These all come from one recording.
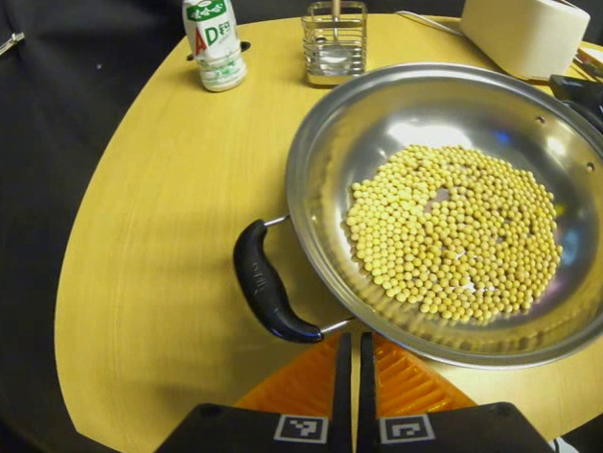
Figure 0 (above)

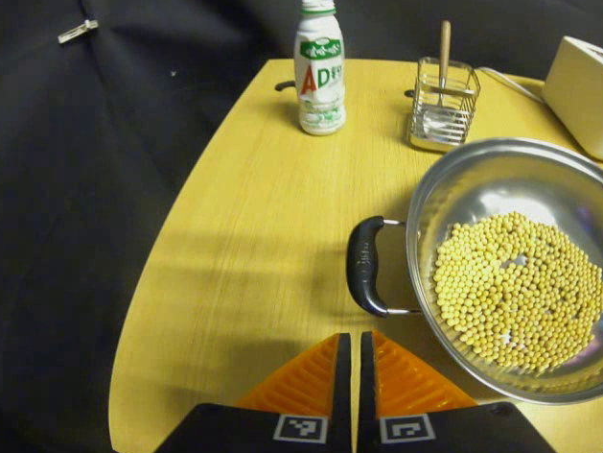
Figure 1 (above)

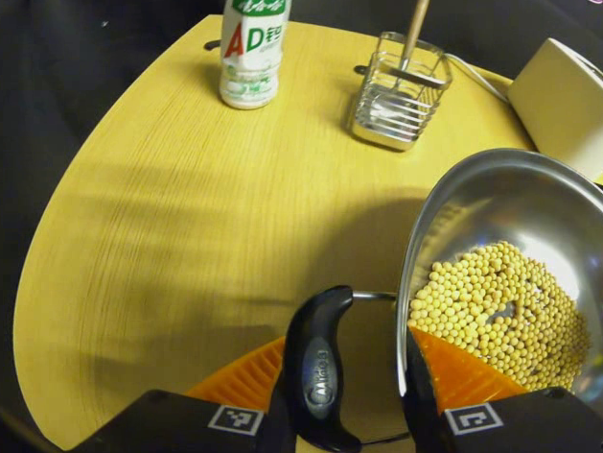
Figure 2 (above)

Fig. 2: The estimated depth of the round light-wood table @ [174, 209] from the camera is 233 millimetres.
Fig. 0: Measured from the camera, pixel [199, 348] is 202 millimetres away.
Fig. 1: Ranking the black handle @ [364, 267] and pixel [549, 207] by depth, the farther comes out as pixel [549, 207].
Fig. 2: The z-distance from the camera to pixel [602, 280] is 174 millimetres.
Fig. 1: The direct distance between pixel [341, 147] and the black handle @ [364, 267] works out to 230 millimetres.
